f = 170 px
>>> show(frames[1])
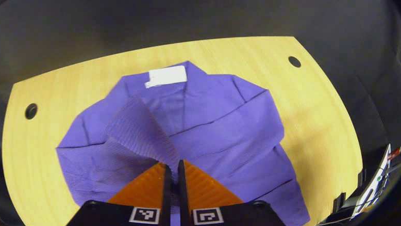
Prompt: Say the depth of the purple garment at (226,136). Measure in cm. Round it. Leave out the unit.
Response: 35

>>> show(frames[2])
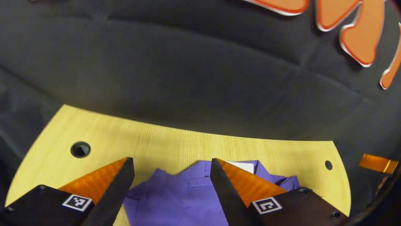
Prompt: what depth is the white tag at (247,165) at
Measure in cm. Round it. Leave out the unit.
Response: 43

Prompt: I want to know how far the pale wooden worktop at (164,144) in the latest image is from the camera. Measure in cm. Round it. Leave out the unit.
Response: 42

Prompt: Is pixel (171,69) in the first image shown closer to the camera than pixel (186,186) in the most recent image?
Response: no

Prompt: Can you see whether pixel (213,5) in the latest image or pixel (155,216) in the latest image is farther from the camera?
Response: pixel (155,216) in the latest image

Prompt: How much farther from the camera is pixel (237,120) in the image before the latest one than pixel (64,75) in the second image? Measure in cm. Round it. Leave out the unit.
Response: 14

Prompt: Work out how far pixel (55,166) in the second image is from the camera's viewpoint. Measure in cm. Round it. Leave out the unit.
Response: 27

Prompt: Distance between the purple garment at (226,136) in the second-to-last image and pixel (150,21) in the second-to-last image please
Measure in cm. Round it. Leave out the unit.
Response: 35

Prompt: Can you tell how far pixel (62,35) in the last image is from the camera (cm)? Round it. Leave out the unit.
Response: 15

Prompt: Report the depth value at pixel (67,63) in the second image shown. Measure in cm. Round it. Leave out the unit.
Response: 20

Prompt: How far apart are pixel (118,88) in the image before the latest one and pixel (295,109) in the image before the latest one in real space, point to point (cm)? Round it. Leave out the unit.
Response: 49

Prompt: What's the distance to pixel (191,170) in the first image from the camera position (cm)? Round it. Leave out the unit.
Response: 13

